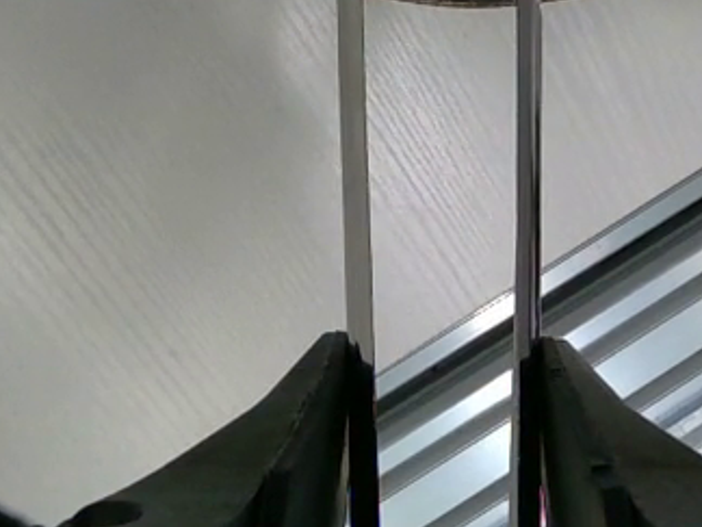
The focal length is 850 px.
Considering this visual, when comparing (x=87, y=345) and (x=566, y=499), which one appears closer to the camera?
(x=566, y=499)

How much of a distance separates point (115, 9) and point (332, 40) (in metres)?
0.064

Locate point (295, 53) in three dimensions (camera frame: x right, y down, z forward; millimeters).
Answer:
(-17, -66, 268)

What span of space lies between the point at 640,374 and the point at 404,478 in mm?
100

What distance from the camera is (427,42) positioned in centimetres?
27.2

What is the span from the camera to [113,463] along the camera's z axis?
0.987 feet

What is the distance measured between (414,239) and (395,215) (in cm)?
1.1

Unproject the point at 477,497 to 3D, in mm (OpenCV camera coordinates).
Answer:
(50, 91, 327)

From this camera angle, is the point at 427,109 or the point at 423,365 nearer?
the point at 427,109

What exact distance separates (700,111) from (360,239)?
131 mm

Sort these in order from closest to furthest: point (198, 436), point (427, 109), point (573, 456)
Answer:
point (573, 456) → point (427, 109) → point (198, 436)

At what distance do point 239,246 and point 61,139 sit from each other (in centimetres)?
6.2

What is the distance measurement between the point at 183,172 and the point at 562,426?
187mm

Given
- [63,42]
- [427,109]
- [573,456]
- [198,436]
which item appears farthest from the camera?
[198,436]

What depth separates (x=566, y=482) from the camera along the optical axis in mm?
110

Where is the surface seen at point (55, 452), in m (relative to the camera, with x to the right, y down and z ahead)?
(-0.097, 0.063, 0.297)

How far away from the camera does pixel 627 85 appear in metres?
0.285

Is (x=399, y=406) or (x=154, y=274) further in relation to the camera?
(x=399, y=406)

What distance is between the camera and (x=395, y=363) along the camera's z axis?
30.5 centimetres

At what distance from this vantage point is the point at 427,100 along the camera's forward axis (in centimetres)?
27.8

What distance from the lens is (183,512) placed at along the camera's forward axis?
0.255 feet

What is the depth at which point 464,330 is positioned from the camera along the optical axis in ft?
1.004

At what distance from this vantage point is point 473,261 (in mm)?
297
